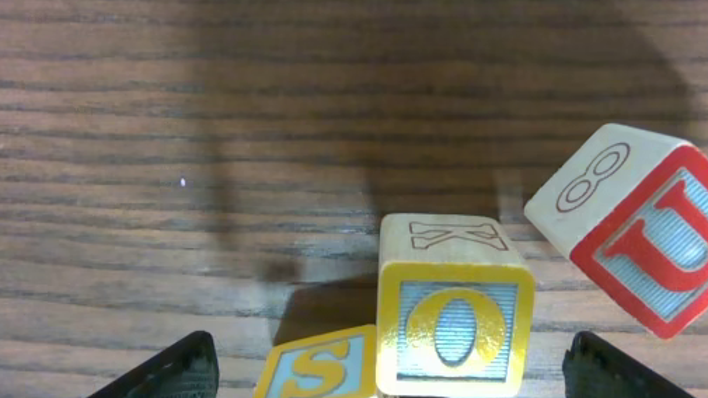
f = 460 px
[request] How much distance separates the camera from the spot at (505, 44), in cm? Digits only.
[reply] 10.2
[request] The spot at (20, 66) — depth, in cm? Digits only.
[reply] 11.1
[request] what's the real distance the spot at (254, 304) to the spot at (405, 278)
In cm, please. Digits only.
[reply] 5.4
